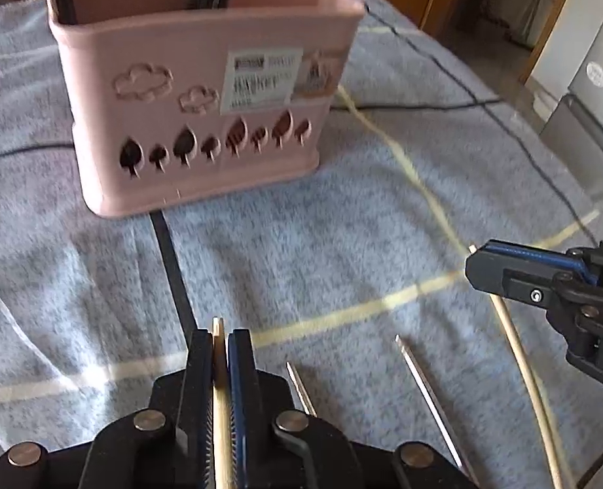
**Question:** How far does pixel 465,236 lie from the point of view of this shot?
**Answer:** Looks like 24.8 centimetres.

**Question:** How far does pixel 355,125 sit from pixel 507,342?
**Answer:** Just about 18.3 centimetres.

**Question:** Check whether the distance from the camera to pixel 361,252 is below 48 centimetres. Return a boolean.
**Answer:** True

